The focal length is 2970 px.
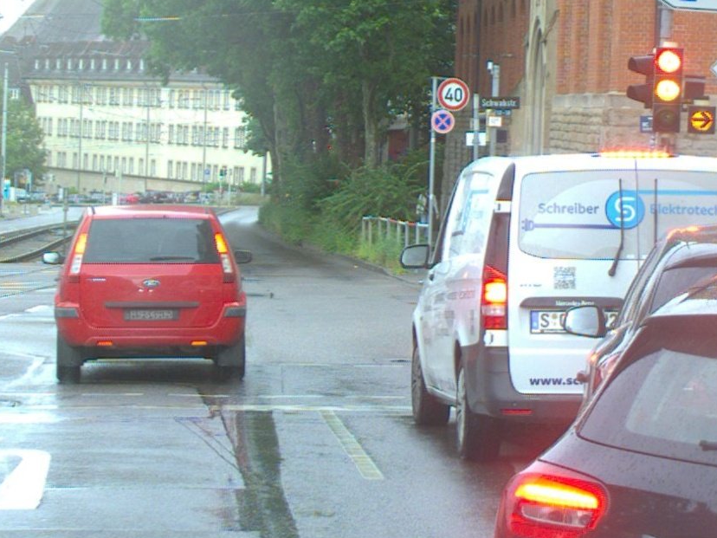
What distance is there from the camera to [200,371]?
25090mm

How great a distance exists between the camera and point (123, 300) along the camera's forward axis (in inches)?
985

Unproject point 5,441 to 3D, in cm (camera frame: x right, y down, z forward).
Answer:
(-231, 112, 1936)

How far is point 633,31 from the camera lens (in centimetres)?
5772

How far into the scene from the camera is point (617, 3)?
193 ft

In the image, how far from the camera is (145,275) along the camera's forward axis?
81.9 ft

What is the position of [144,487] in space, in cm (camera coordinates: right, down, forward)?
(-117, 119, 1626)

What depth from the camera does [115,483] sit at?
16.1 m

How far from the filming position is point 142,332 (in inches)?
985

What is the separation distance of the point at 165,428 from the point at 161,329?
15.5 ft

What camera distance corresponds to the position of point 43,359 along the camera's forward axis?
28.7m

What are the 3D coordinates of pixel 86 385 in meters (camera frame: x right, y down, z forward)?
(-2.28, 0.97, 24.82)

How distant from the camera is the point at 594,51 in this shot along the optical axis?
64.5m
